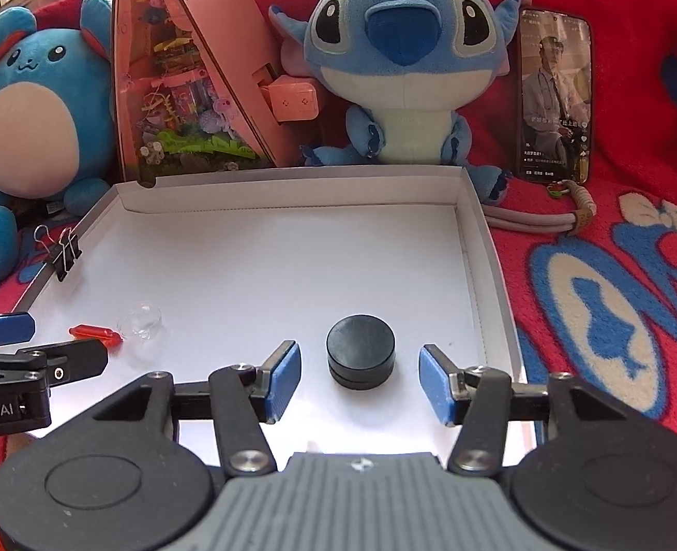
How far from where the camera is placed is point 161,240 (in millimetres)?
282

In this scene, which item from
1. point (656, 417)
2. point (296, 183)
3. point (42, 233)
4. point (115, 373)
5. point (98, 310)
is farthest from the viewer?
point (42, 233)

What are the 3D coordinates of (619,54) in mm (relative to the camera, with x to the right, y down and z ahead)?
(260, -204, 243)

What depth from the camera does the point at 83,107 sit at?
0.902 ft

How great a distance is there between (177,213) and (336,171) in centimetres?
14.2

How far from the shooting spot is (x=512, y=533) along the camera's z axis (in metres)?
0.040

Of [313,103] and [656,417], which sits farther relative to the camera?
[313,103]

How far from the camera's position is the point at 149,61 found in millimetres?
263

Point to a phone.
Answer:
[555, 98]

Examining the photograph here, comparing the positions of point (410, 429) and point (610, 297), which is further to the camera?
point (610, 297)

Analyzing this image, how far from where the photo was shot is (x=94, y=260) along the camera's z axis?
0.887ft

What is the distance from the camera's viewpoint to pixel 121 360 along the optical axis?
204 mm

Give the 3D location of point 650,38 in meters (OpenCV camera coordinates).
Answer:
(0.300, -0.227, 0.225)

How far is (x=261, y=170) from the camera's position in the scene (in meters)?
0.280

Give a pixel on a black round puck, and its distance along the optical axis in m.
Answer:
(361, 350), 0.179 m

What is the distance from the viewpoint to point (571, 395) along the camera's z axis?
7.4 cm

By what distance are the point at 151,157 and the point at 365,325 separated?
0.857ft

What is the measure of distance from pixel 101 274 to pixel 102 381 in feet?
0.329

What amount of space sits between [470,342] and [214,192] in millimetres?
221
